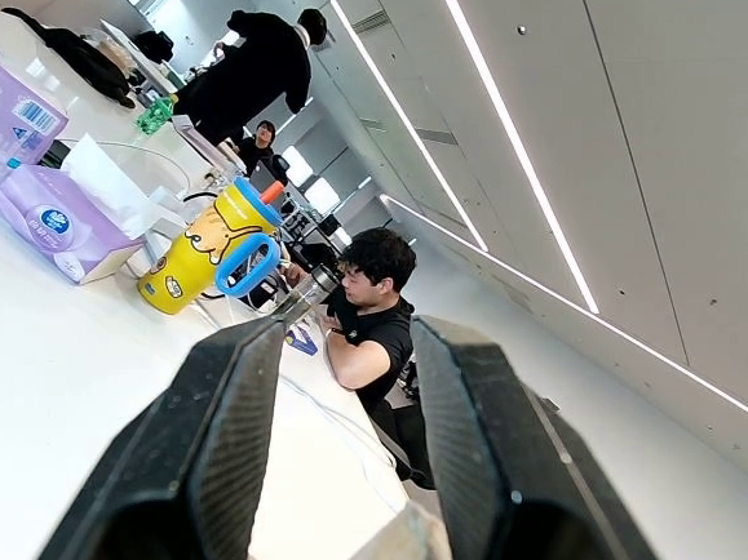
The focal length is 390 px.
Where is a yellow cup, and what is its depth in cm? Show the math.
Pixel: (203, 256)
Endpoints: (165, 313), (270, 208)
Size in the image = √((270 − 165)² + (313 − 208)²) = 148 px
Actual size ≈ 20.4 cm
Distance = focal length × actual size / size in the image = 390 × 20.4 / 148 = 53.8 cm
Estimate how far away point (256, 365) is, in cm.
7.7
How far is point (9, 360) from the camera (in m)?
0.293
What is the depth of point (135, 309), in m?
0.483
